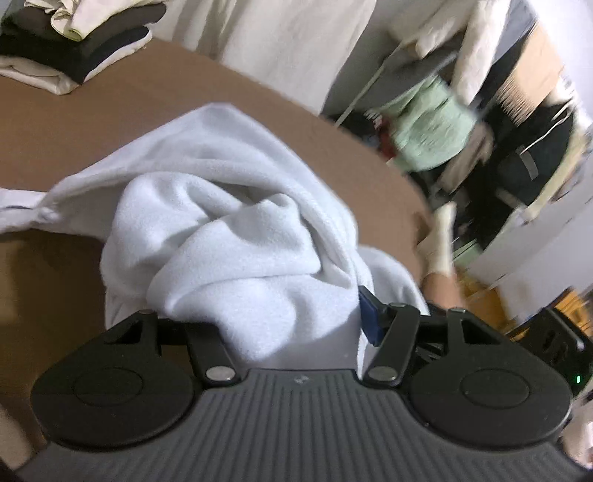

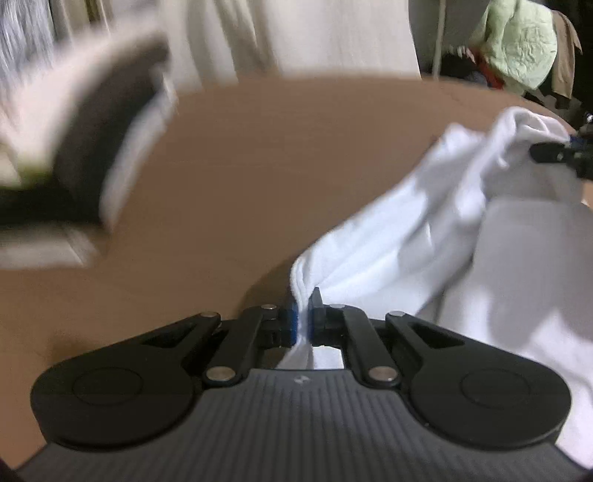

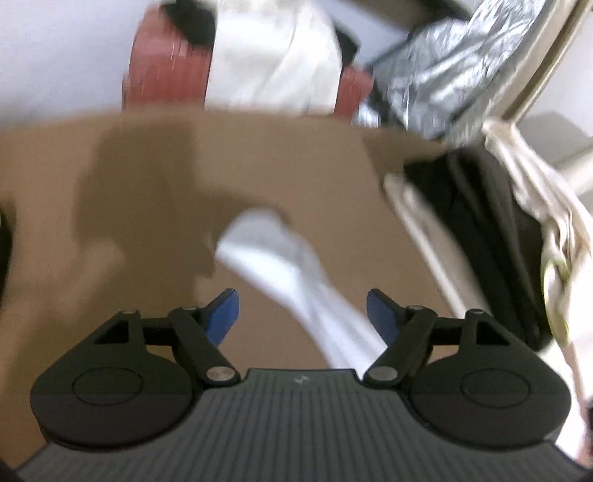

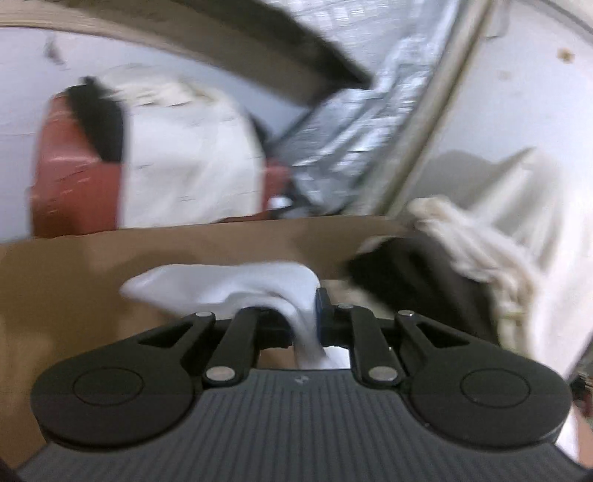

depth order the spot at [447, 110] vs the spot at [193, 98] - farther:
the spot at [447, 110]
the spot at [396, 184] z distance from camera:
111.2 cm
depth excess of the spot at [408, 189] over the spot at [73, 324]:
97.2 cm
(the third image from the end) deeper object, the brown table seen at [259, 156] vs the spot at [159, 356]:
the brown table seen at [259, 156]
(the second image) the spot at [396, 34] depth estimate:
54.0 cm
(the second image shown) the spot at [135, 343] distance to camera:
6.8 cm
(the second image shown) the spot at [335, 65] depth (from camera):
55.7 cm
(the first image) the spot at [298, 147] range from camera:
61.2 cm
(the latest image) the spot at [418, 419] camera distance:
4.6 cm
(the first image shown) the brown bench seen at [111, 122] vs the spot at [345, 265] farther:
the brown bench seen at [111, 122]
